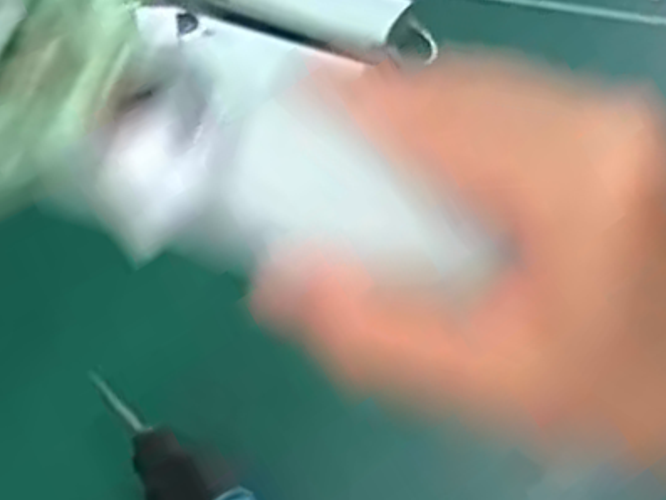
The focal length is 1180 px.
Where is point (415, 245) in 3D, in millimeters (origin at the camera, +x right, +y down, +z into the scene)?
(20, -1, 285)

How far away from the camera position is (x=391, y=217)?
0.938 feet

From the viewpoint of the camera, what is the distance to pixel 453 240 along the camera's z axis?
0.28 meters

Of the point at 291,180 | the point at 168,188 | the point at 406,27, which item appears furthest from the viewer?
the point at 406,27

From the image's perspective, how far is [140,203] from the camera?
26.3 centimetres

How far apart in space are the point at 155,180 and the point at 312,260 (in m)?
0.05

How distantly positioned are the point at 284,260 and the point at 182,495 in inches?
6.34

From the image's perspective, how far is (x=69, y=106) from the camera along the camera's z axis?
0.26m

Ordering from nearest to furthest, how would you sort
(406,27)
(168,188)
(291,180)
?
1. (168,188)
2. (291,180)
3. (406,27)

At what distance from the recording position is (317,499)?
0.46 meters

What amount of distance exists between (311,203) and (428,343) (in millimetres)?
45

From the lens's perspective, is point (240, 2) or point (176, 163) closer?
point (176, 163)

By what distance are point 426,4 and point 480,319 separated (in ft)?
1.54

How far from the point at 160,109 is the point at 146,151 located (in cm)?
1.0

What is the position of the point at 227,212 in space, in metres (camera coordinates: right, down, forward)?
(-0.027, -0.010, 0.298)

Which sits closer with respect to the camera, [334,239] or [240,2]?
[334,239]

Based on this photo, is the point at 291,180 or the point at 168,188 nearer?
the point at 168,188

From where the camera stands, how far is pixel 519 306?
0.28 metres

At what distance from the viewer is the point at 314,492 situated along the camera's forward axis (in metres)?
0.46

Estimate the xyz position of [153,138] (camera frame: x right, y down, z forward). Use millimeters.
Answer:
(-40, -25, 265)

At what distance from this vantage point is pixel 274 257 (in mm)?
295

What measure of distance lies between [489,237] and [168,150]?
0.08 metres

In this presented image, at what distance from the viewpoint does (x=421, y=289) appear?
28.6cm
